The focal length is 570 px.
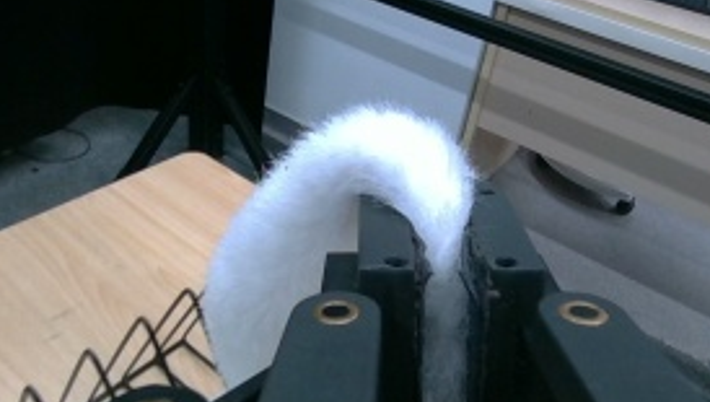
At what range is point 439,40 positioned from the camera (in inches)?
58.46

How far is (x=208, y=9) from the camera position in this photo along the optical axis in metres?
1.485

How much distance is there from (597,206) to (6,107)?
5.964ft

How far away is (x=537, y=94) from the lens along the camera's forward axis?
1.411 metres

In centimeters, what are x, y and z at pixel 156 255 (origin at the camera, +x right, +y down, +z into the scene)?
(-21.0, 5.8, 61.2)

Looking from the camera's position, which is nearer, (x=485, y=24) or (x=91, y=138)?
(x=485, y=24)

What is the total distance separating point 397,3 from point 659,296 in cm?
109.4

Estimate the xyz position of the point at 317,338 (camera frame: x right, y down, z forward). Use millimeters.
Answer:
(-4, 16, 65)

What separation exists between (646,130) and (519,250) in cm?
139.1

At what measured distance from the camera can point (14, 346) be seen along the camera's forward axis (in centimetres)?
50.5

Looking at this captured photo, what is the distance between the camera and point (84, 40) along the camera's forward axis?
1623 mm

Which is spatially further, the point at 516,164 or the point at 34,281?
the point at 516,164

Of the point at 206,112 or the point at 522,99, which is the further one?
the point at 206,112

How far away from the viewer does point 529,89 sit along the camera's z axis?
1416 millimetres

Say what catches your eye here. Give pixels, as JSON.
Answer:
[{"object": "fleece", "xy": [402, 175]}]

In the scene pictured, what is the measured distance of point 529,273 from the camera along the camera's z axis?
7.6 cm

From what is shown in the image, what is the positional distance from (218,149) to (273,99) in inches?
11.47

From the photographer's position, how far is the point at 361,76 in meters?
1.697
